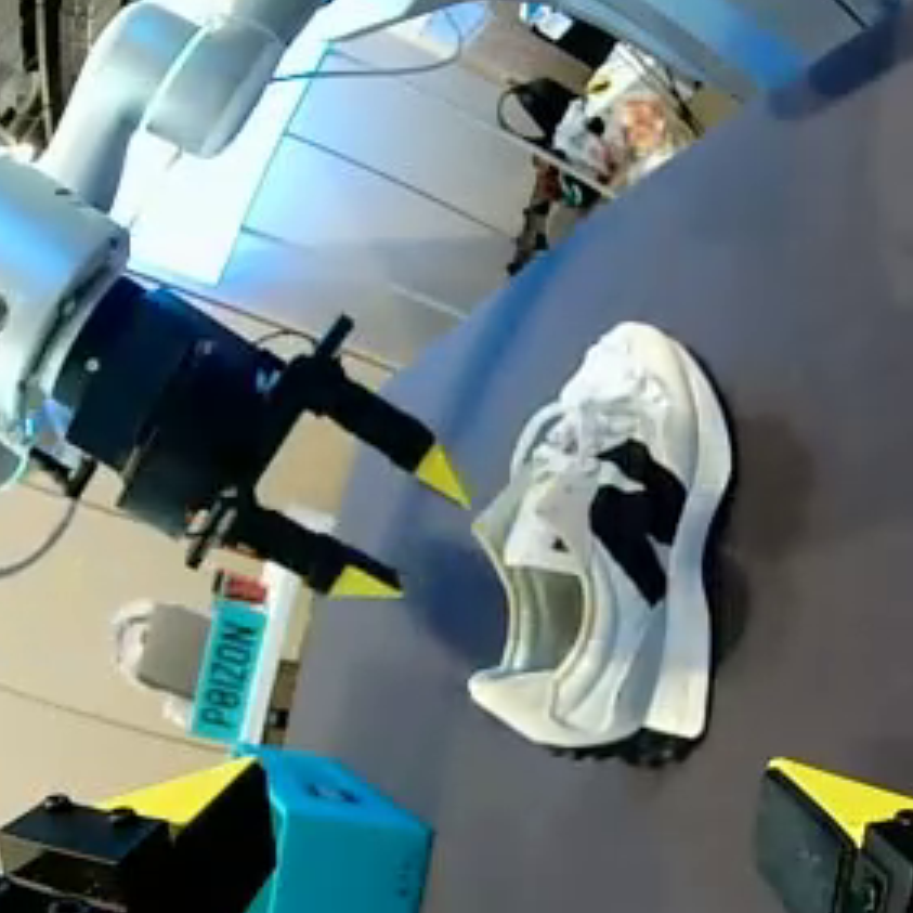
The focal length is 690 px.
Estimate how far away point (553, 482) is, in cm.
39.3
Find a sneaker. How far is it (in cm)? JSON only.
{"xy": [605, 550], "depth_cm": 36.1}
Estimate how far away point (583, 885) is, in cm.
39.9
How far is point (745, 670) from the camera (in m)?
0.350
